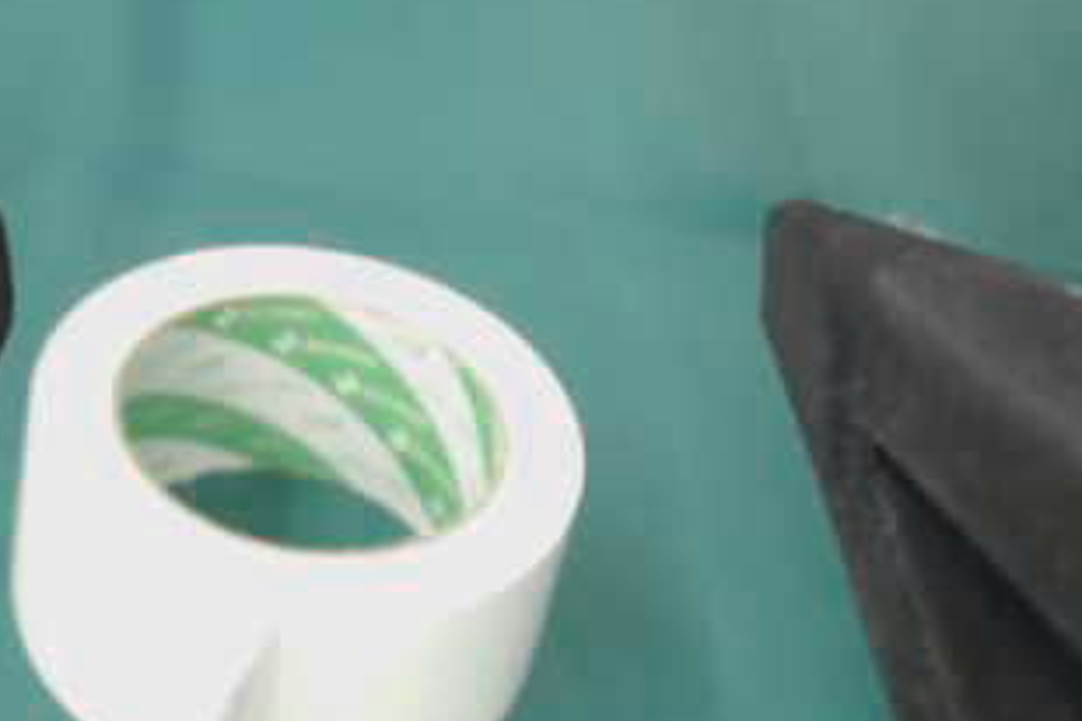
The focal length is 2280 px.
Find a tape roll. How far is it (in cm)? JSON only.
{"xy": [260, 670], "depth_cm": 44.9}
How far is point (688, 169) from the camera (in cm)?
70.5
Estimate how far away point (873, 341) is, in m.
0.13
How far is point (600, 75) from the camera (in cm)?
74.7
